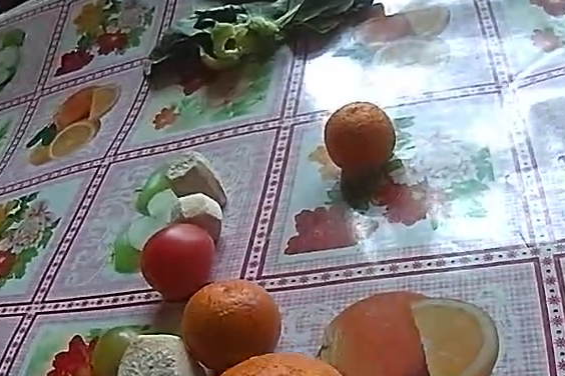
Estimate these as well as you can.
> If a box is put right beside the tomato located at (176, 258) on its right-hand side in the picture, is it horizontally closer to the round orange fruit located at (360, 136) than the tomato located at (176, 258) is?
yes
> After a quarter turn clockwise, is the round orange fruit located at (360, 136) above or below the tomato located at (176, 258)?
below
